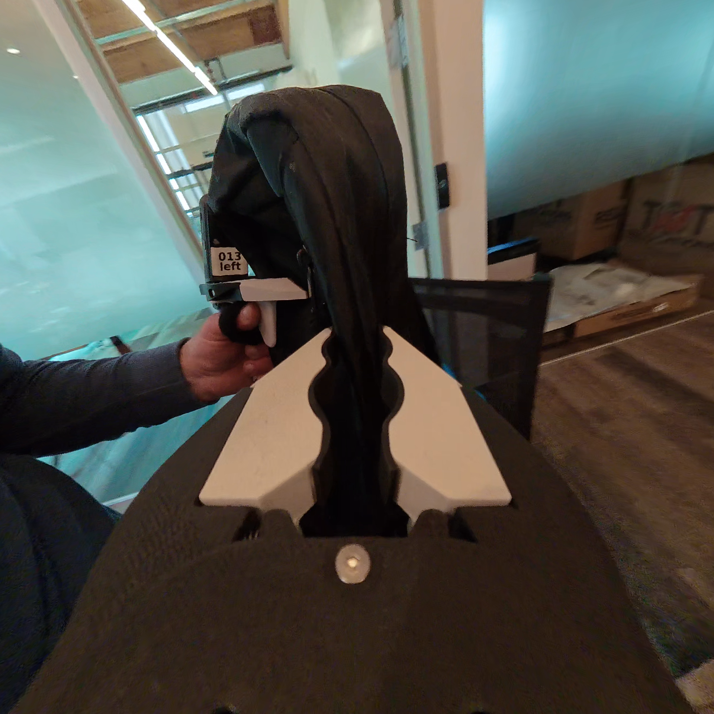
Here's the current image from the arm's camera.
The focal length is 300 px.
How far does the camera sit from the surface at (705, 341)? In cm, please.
Roughly 164.5 cm.
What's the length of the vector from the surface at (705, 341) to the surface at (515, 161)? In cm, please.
Roughly 153.3 cm.
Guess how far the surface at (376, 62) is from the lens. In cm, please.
Roughly 113.0 cm.
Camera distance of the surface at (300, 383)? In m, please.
Roughly 0.095 m.
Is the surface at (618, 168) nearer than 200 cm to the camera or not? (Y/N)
Y.
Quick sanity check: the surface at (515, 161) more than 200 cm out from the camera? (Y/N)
N.
